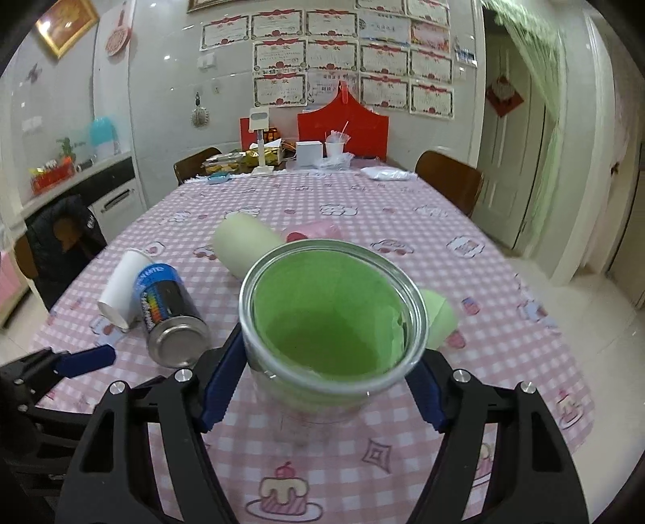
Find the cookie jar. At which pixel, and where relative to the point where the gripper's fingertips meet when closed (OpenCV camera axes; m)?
(333, 323), offset (0.005, -0.005, 0.000)

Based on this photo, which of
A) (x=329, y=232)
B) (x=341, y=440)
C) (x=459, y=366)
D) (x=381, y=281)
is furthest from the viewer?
(x=329, y=232)

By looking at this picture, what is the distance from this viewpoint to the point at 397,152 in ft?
4.016

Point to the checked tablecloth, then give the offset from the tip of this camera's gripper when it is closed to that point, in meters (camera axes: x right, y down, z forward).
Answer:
[403,225], offset (0.159, -0.109, 0.331)

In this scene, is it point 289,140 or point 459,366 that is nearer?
point 459,366

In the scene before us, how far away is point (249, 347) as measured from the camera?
0.292 ft

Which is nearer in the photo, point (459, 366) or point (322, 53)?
point (459, 366)

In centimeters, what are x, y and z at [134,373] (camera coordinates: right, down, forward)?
(-19.6, 11.6, 18.7)

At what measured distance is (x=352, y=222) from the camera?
18.30 inches

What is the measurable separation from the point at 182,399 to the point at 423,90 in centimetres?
147.6

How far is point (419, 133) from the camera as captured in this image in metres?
1.154

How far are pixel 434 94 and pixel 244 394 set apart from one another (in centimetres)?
148.7

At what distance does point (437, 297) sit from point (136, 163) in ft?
5.636

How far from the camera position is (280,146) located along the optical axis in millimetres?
895

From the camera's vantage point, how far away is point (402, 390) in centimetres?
19.3

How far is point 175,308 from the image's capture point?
0.190 m

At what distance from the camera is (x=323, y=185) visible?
0.660 metres

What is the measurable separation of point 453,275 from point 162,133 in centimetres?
154.8

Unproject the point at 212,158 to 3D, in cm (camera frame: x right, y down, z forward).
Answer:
(-41.7, -40.4, 83.4)
